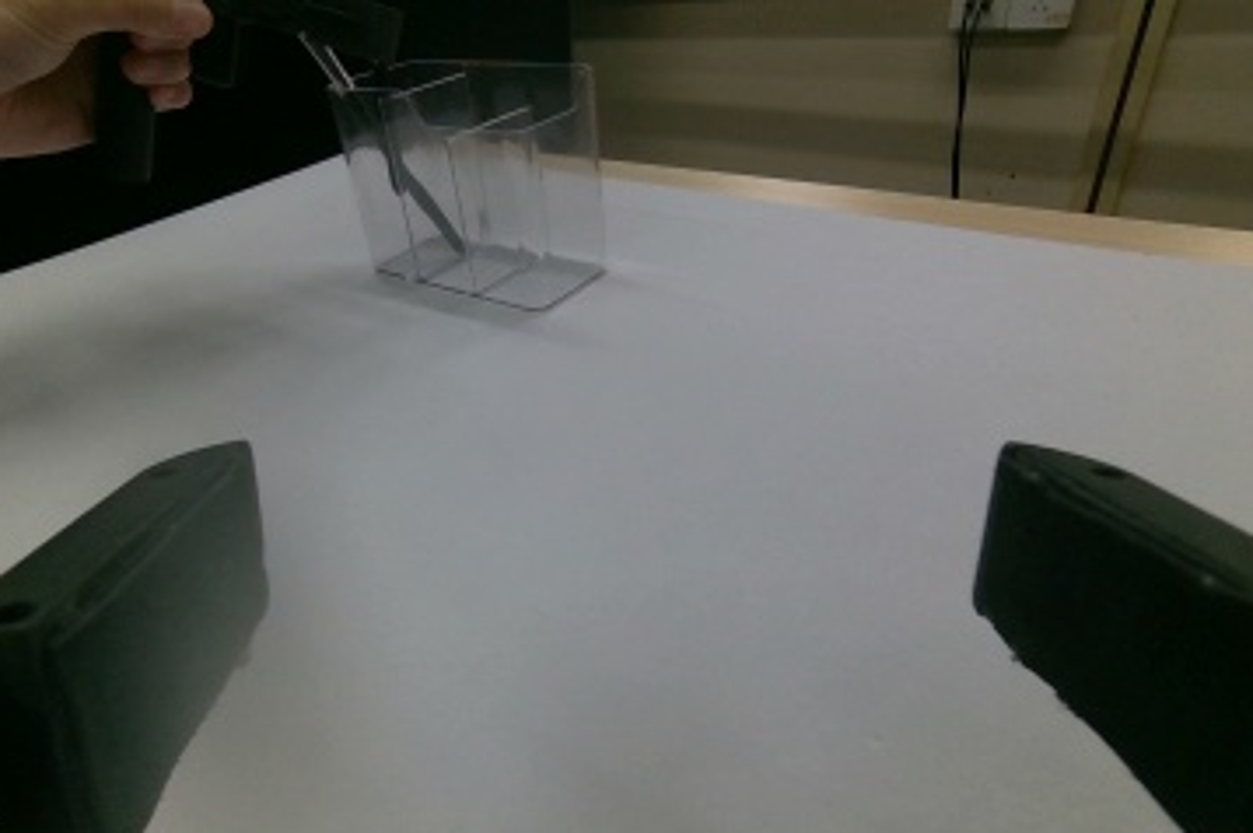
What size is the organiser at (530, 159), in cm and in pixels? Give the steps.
Physical span ≈ 12.1 cm
Opposite edges: (467, 61), (467, 295)
Span in the image = 295 - 61 = 234 px
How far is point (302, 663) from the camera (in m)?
0.203
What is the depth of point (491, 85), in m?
0.381
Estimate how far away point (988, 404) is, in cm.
26.2
